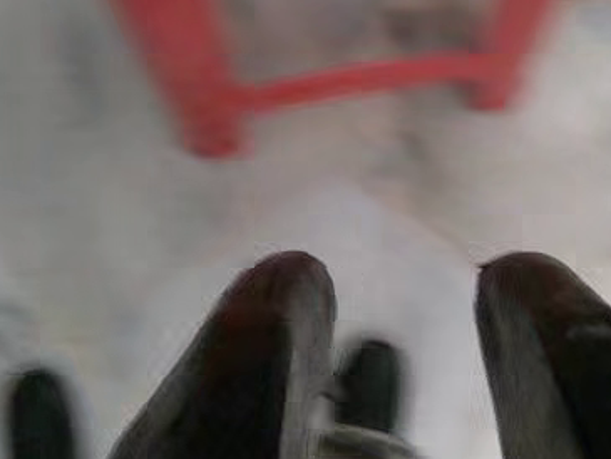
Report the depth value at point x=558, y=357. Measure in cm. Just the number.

6.8

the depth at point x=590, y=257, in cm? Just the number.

62.6

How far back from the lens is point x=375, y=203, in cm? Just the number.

65.2

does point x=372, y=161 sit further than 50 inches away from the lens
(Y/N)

N

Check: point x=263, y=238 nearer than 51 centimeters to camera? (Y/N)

N

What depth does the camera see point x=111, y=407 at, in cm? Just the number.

65.5

